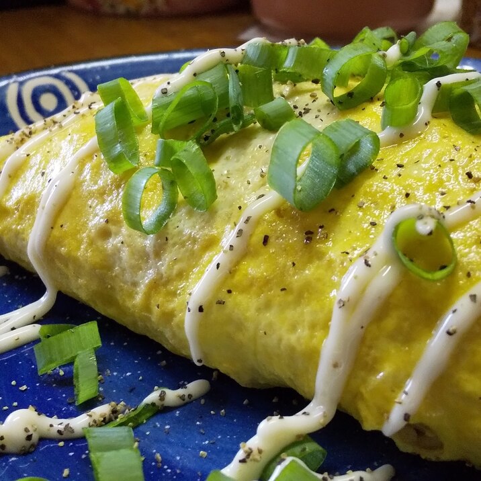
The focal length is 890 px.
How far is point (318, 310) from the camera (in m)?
0.132
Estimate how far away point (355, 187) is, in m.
0.139
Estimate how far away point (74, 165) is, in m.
0.166
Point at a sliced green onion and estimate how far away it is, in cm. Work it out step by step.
Pixel: (314, 168)
Endpoints: (298, 119), (307, 209)
Apparent span = √((307 - 298)² + (209 - 119)²) = 90 px
True span ≈ 1.4 cm
Depth = focal length · true span / apparent span = 890 · 1.4 / 90 = 13.8 cm
